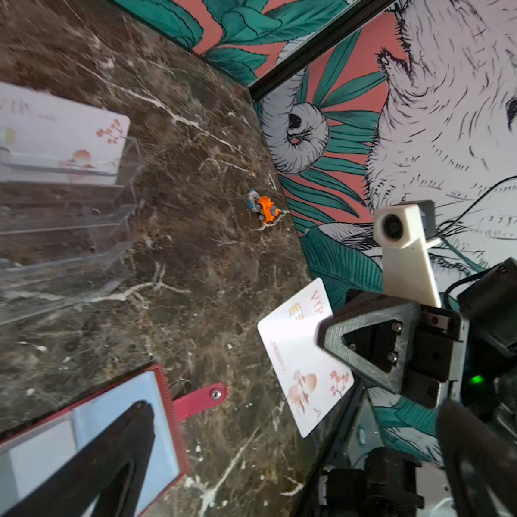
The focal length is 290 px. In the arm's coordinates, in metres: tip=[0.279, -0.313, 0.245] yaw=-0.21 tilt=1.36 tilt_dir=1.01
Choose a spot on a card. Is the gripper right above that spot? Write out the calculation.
Card: pixel (57, 133)
Spot straight below the gripper: (2, 460)
Gap right in the image ≈ -0.088 m, ignoring height (the point only appears right of the landing spot because of the viewpoint)
Gap up in the image ≈ 0.158 m
Image right, in the arm's axes = (cos(yaw), sin(yaw)) = (cos(-0.21), sin(-0.21)) = (0.978, -0.208)
Image up, in the arm's axes = (-sin(yaw), cos(yaw)) = (0.208, 0.978)
Move = gap right * image right + gap up * image up = -0.088 * (0.978, -0.208) + 0.158 * (0.208, 0.978) = (-0.053, 0.173) m
Goal = tip + move = (0.279, -0.313) + (-0.053, 0.173) = (0.226, -0.140) m
Distance to move = sqrt((-0.053)^2 + 0.173^2) = 0.181 m
Lined up (within 0.02 m)? 0.181 >= 0.02, so no
